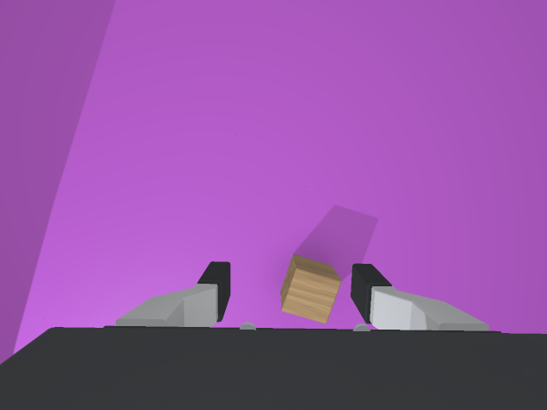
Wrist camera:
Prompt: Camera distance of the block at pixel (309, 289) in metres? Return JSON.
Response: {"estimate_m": 0.268}

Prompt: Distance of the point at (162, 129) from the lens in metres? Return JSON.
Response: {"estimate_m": 0.291}

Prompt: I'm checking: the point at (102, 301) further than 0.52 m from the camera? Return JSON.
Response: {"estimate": false}

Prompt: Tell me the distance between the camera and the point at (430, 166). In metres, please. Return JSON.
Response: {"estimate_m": 0.297}

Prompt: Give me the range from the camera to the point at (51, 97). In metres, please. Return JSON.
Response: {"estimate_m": 0.287}

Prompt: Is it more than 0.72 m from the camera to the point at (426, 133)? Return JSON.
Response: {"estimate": false}

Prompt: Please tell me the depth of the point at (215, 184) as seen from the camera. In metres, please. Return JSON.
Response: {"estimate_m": 0.299}

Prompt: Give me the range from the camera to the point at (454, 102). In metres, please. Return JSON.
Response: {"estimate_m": 0.289}

